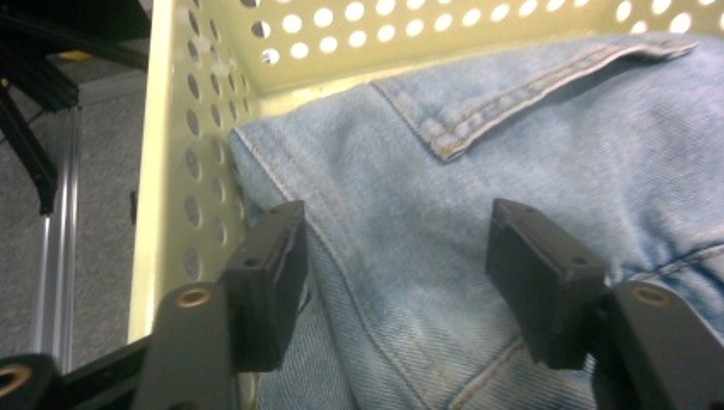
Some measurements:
At which pixel can you see a blue denim garment, and how far away, in inches?
Answer:
(478, 214), 3.9 inches
Point to the basket, then give the depth in inches.
Answer:
(192, 128), 4.5 inches
Which is nearest the camera out of the surface at (506, 236) and the surface at (371, 228)?
Answer:
the surface at (506, 236)
